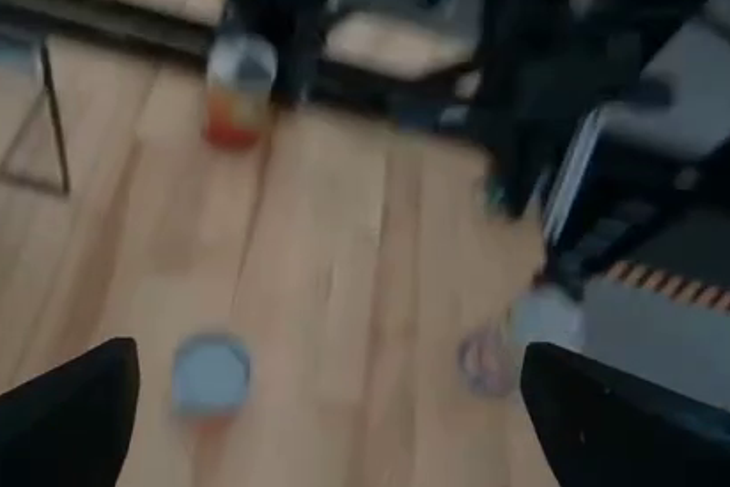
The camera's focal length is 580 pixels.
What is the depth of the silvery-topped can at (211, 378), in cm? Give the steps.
True size ≈ 6.6 cm
Edge pixels: (211, 333), (211, 417)
Size in pixels = 417 − 333 = 84 px
Distance from the camera = focal length × true size ÷ size in pixels = 580 × 6.6 ÷ 84 = 45.6 cm
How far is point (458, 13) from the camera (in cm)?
232.3
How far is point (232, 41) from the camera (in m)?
0.590
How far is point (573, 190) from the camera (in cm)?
66.5
